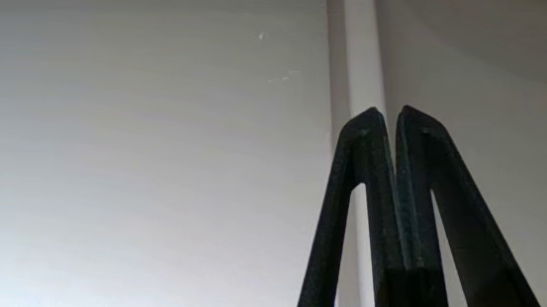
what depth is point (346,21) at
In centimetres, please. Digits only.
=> 31.2
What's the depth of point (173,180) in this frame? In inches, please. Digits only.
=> 12.6
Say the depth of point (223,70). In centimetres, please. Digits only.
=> 36.2
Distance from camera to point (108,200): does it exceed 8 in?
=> yes
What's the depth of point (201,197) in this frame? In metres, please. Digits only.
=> 0.314
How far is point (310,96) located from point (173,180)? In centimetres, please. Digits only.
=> 8.8
